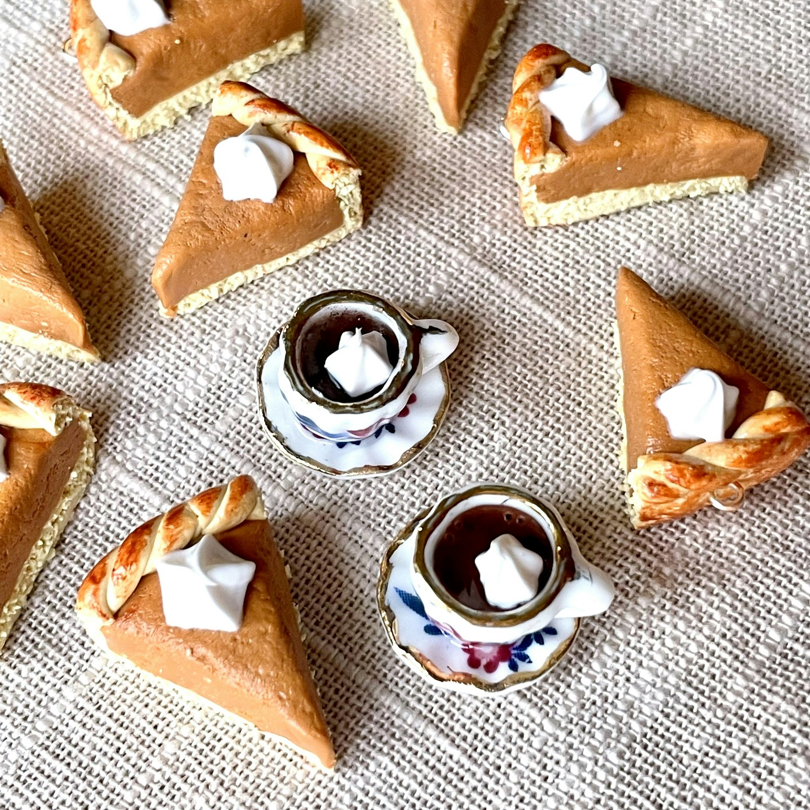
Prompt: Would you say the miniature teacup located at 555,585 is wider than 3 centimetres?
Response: no

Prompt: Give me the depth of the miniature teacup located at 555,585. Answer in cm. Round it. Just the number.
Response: 11

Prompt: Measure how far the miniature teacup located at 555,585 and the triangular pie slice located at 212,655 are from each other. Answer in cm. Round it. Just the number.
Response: 3

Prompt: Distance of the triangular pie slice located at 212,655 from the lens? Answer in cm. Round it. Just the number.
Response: 12

